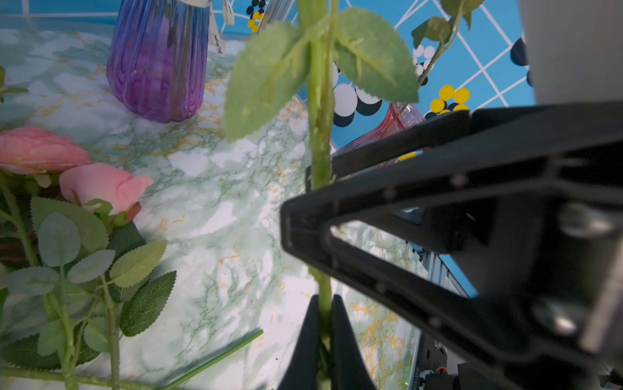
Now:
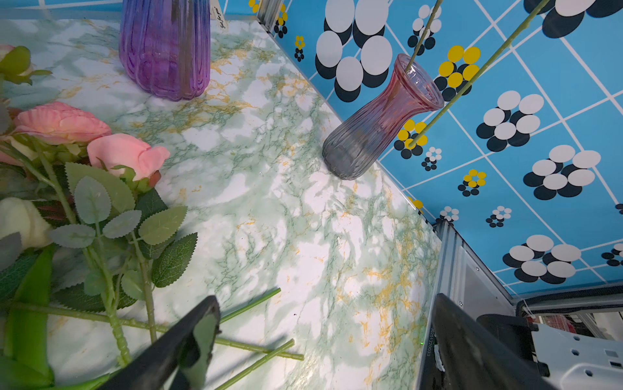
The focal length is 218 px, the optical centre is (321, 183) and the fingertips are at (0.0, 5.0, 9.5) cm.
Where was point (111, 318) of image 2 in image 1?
[66, 378]
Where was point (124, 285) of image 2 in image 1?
[87, 336]
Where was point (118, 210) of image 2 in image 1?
[88, 249]
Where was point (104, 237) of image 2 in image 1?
[69, 282]
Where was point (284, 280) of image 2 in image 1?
[267, 320]
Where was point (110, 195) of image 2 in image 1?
[81, 232]
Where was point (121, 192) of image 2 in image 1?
[94, 229]
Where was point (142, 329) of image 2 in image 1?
[104, 387]
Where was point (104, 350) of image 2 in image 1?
out of view
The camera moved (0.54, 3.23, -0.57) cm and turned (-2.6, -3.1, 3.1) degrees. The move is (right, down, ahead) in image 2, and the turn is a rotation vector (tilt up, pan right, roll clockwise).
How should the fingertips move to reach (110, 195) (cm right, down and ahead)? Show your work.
Same point in image 1: (81, 232)
Lens distortion: small
Without the rotation = (81, 232) rotated by (2.6, 3.1, -3.1) degrees = (110, 231)
Shift in y = 231 - 195 = 36 px
Pixels from centre = 231 - 183 = 48 px
Depth = (focal length × move down - pixels from centre × move ahead) / shift = (218 × 3.23 - 48 × (-0.57)) / 36 = (704.14 - (-27.36)) / 36 = 731.5 / 36 = 20.3 cm
Right of the camera = (x - centre x) × depth / focal length = (110 - 321) × 20.3 / 218 = -19.6 cm
Down from the camera = (y - centre y) × depth / focal length = (195 - 183) × 20.3 / 218 = 1.1 cm
From the fingertips = (right, down, depth) - fingertips = (-19.6, 1.1, 20.3) - (0.0, 5.0, 9.5) = (-19.6, -3.9, 10.8) cm
Between the fingers? no
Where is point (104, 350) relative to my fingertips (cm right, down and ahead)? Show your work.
Same point in image 1: out of view, so can't triangulate
Estimated depth ≈ 19.2 cm
Right of the camera ≈ -19.1 cm
Down from the camera ≈ 13.8 cm
From the fingertips = (right, down, depth) - fingertips = (-19.1, 13.8, 19.2) - (0.0, 5.0, 9.5) = (-19.1, 8.8, 9.7) cm
Between the fingers? no
